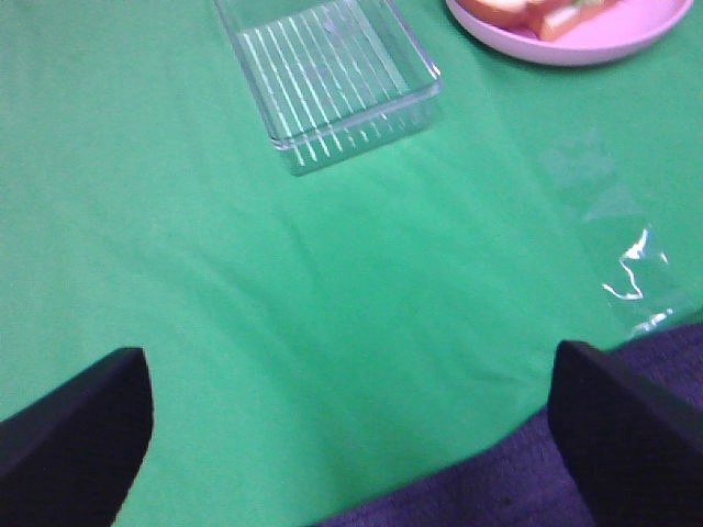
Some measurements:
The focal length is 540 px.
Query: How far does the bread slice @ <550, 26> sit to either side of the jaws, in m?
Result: right by 0.169 m
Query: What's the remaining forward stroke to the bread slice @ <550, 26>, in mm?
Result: 373 mm
